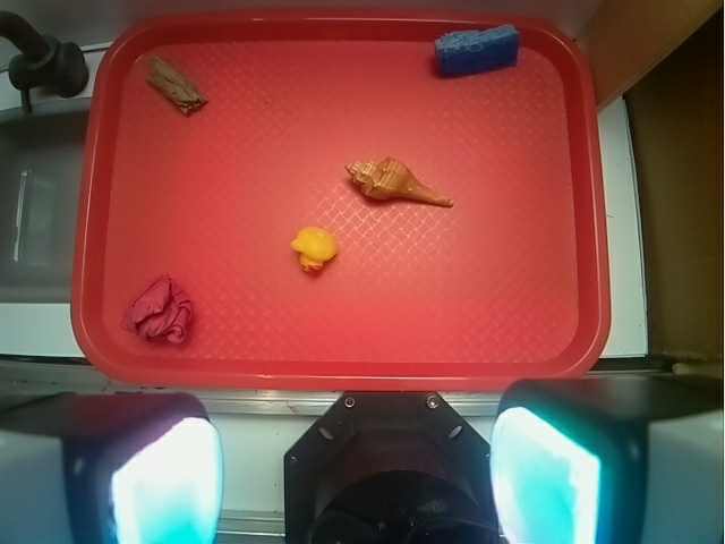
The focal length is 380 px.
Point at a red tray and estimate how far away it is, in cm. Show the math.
Location: (340, 370)
Opposite edges: (80, 198), (602, 203)
Span in the image = sqrt((602 - 80)^2 + (203 - 198)^2) = 522 px
Real span: about 42.7 cm
Distance from the camera = focal length * real span / span in the image = 380 * 42.7 / 522 = 31.1 cm
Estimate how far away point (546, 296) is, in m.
0.301
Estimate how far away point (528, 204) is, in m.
0.308
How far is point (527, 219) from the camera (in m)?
0.307
